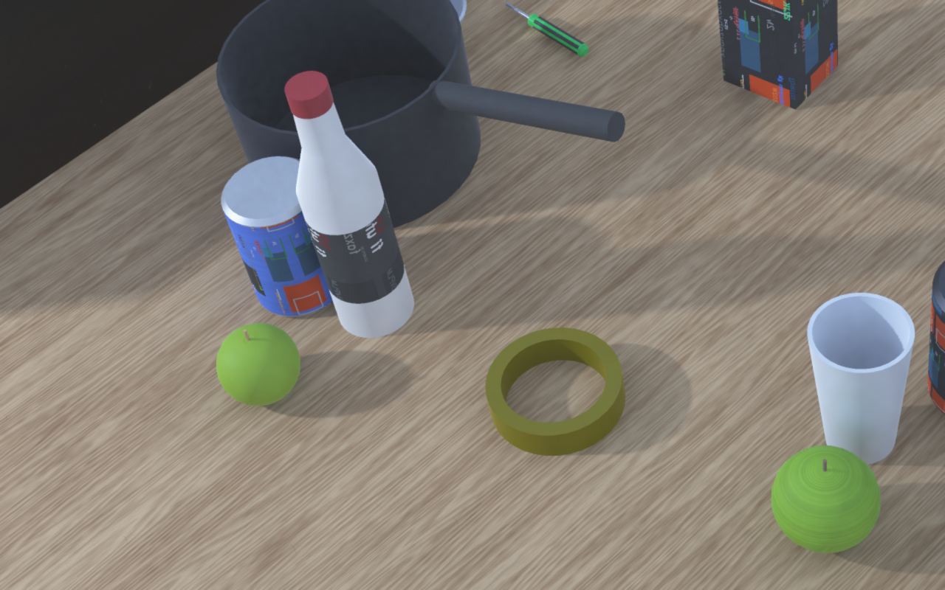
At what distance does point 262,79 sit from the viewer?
1452mm

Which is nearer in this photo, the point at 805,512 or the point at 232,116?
the point at 805,512

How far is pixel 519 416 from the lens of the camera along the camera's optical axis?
120.4 centimetres

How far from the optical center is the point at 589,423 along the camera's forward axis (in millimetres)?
1190

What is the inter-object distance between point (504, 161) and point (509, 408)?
0.279 m

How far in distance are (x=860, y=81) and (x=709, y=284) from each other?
0.249 meters

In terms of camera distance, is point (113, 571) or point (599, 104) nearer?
point (113, 571)

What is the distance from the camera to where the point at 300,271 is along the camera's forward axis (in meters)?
1.296

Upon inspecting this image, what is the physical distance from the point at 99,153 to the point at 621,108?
0.461m

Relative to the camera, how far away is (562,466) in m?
1.199

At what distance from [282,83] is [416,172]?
0.627 ft

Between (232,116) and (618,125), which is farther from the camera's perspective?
(232,116)

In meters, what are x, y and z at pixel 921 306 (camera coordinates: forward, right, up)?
(1.241, 0.325, -0.008)

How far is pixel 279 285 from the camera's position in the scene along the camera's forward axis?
130.5cm

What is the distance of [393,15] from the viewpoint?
145.4 cm

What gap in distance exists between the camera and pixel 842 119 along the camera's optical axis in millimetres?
1382

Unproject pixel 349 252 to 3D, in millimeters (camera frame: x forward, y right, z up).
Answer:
(1238, -89, 31)
